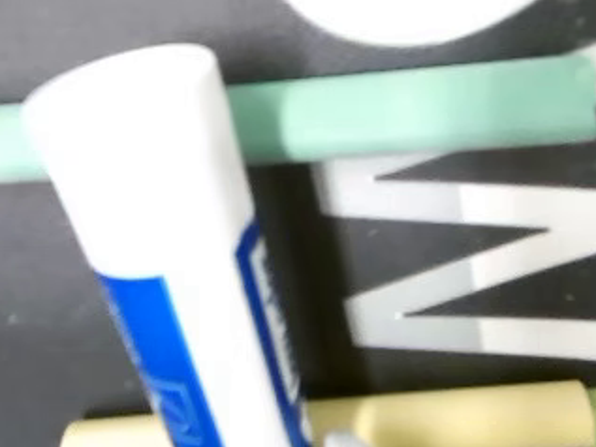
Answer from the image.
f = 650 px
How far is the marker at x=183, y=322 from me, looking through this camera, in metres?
0.065 m from the camera.

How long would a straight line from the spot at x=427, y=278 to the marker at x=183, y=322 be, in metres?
About 0.041 m, straight-line.

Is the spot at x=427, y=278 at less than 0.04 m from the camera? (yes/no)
No.

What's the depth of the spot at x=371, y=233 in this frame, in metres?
I'd say 0.091 m.

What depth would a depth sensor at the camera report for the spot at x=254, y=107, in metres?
I'd say 0.073 m.

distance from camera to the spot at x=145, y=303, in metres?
Maybe 0.064 m.

